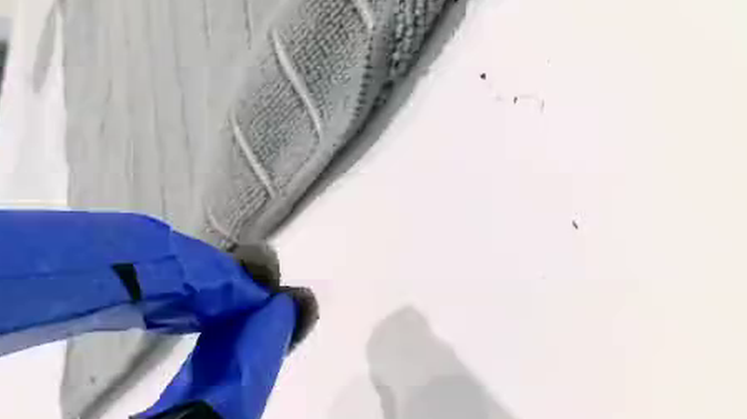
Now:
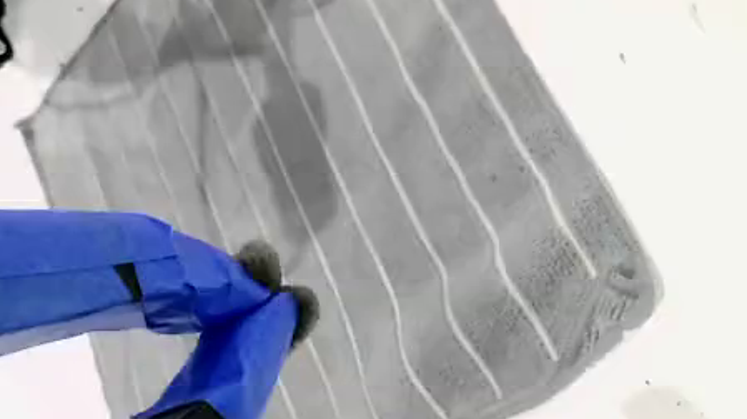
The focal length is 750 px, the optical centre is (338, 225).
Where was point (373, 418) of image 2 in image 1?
[207, 193]
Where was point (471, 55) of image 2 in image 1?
out of view
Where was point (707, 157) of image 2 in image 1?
out of view
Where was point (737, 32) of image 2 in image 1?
out of view
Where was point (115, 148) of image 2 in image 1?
out of view
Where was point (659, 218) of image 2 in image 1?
out of view
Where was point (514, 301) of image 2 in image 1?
out of view
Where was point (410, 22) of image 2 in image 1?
out of view
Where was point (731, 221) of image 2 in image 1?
out of view
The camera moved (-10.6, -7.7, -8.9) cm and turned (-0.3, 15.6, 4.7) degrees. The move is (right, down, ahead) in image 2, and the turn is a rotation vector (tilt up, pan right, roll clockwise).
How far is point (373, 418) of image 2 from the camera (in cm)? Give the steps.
In image 1: (207, 193)
Lens distortion: small
With the camera's turn undone = (207, 193) rotated by (0.3, -15.6, -4.7) degrees = (-22, 207)
Disparity in x = -22 - 373 = -395 px
Pixels from centre = -22 - 338 = -360 px
Depth = (focal length × move right - pixels from centre × move ahead) / disparity = (750 × (-10.6) - (-360) × (-8.9)) / (-395) = (-7950 - 3204) / (-395) = -11154 / (-395) = 28.2 cm
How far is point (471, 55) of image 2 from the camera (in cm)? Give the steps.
In image 1: out of view, so can't triangulate
Estimated depth ≈ 27.1 cm
